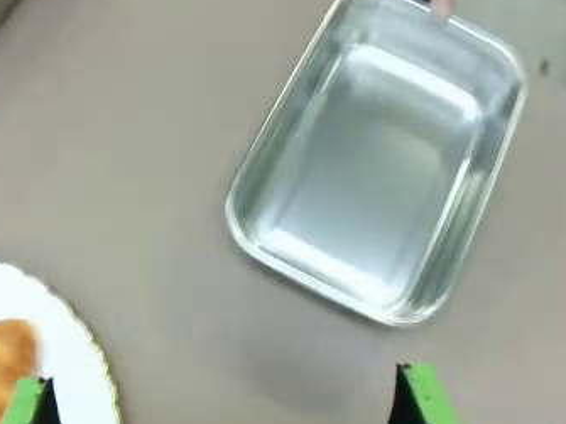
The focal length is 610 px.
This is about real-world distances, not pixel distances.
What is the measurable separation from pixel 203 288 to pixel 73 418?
0.356 feet

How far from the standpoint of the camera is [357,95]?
1.295 ft

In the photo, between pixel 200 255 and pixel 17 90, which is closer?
pixel 200 255

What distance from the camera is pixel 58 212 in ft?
1.196

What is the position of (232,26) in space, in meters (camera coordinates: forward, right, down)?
(0.407, -0.033, -0.128)

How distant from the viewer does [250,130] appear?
0.386 metres

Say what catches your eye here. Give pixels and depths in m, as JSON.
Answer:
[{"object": "container", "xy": [382, 154], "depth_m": 0.385}]

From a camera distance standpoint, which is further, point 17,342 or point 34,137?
point 34,137

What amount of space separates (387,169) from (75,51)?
0.227 m

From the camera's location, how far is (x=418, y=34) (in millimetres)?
373

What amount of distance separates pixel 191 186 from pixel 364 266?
4.57 inches

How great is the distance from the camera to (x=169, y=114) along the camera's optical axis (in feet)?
1.268

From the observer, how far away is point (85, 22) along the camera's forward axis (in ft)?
1.324

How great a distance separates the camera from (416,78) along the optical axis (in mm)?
398

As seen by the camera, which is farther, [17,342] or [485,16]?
[485,16]

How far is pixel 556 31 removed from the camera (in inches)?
58.57

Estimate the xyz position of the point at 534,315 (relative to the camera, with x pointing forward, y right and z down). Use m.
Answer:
(0.364, 0.162, 0.064)

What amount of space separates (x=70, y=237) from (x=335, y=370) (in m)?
0.181
